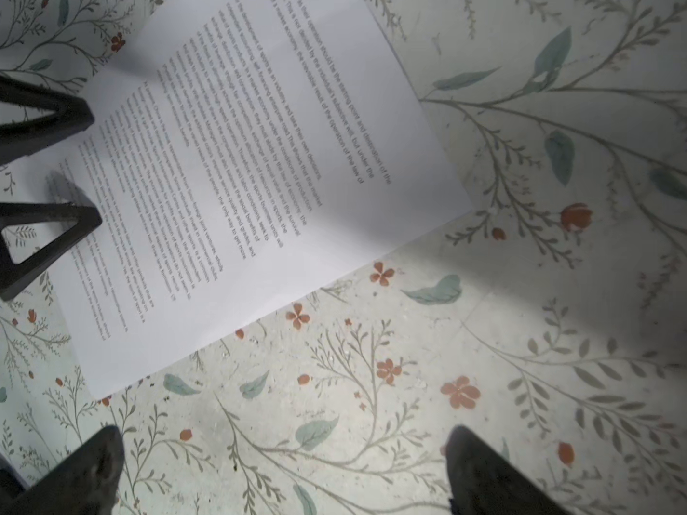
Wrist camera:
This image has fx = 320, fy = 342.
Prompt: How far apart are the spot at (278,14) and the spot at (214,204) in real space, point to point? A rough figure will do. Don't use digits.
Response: eleven centimetres

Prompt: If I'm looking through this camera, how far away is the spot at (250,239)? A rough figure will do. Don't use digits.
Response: twenty centimetres

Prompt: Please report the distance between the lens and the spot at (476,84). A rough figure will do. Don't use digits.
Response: seventeen centimetres

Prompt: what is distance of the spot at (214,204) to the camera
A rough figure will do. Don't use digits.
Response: twenty centimetres

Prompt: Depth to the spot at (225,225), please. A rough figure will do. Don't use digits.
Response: twenty centimetres

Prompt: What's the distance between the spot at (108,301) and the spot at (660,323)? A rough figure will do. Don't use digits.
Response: thirty-two centimetres

